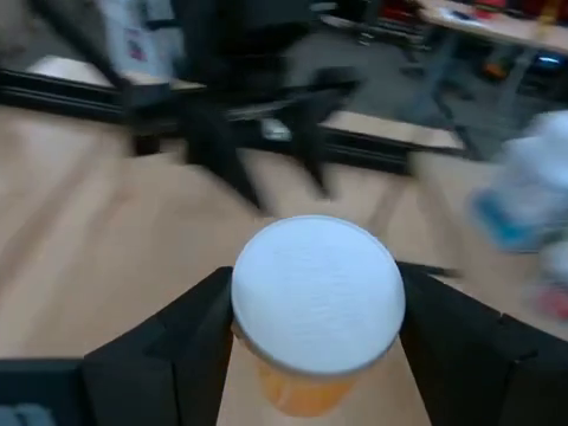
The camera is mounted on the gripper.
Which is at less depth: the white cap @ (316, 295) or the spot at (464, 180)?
the white cap @ (316, 295)
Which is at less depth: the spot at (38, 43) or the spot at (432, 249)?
the spot at (432, 249)
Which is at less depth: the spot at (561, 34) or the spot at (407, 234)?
the spot at (407, 234)
